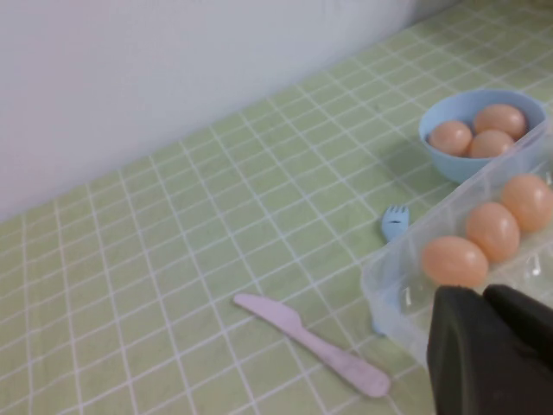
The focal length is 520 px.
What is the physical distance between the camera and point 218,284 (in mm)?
550

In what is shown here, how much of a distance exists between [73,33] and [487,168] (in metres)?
0.496

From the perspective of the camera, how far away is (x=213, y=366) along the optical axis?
0.479m

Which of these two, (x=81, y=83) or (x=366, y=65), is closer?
(x=81, y=83)

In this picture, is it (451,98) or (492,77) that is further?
(492,77)

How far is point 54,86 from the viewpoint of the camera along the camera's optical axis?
26.22 inches

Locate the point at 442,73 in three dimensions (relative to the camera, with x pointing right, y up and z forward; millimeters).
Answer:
(219, 185, 707)

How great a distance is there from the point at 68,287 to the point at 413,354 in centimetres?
40.4

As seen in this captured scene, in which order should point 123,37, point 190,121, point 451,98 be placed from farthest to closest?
point 190,121 > point 123,37 > point 451,98

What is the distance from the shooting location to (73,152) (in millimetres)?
731

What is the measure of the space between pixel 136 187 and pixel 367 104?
0.334m

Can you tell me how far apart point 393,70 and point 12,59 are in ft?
1.616

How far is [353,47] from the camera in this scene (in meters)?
0.816

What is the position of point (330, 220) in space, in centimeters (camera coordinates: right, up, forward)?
(5.6, -0.9, 56.9)

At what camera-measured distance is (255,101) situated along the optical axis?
795 millimetres

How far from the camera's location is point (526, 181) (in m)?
0.468

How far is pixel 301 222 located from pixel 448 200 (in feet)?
0.576

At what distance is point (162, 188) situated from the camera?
27.82 inches

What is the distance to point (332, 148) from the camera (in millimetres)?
661

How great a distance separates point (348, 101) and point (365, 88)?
34mm

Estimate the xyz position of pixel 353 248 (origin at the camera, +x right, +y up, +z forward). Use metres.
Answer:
(0.076, -0.036, 0.530)

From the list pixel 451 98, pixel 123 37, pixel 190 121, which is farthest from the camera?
pixel 190 121

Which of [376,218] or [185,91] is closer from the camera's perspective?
[376,218]
